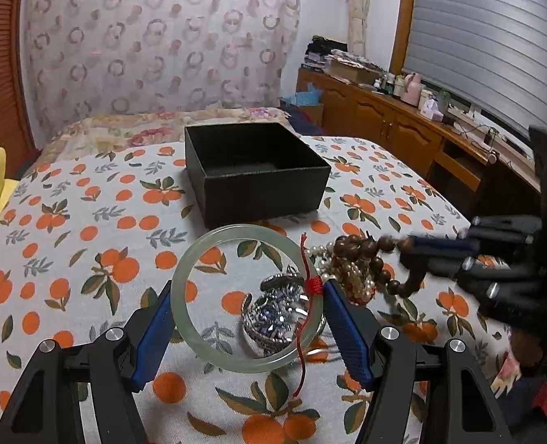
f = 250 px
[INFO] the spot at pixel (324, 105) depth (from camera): 75.2 in
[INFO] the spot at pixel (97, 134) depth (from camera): 36.8 in
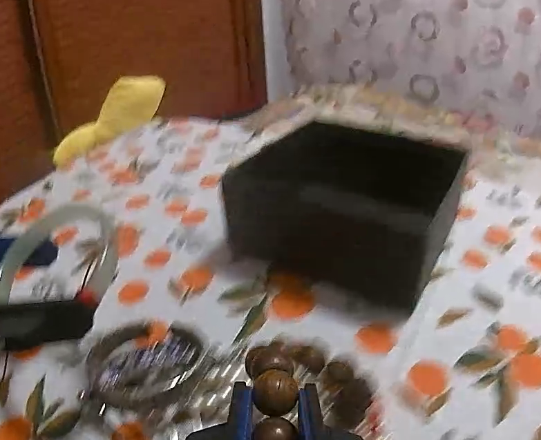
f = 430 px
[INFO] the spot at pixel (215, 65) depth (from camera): 50.7 in
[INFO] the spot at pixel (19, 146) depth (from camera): 32.6 in
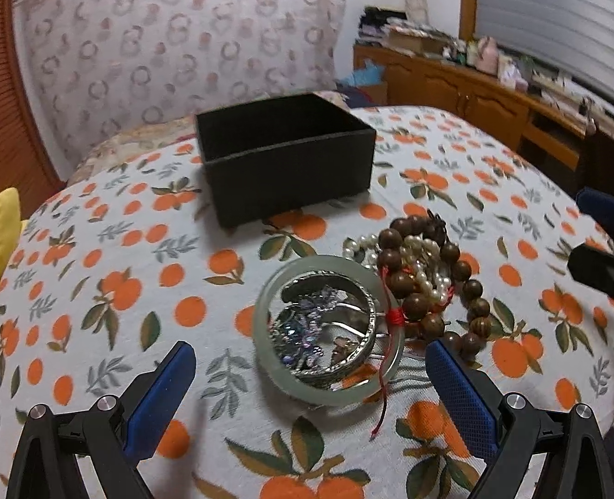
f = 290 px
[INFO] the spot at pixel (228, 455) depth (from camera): 4.0 in
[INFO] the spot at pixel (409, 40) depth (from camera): 53.8 in
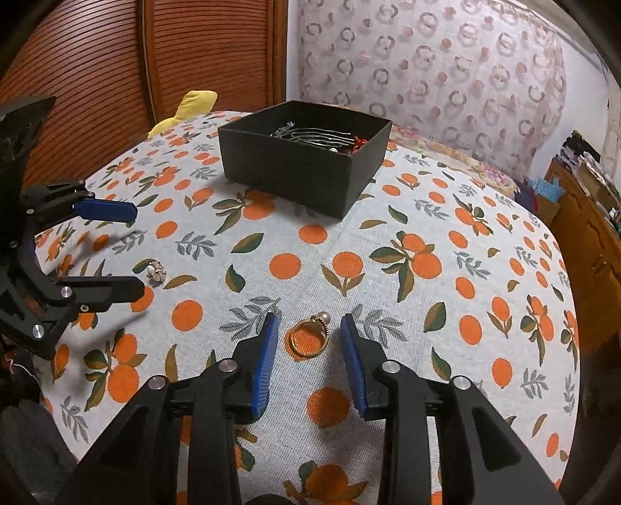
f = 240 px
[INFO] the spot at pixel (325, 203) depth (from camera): 7.2 in
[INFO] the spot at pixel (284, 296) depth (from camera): 5.6 in
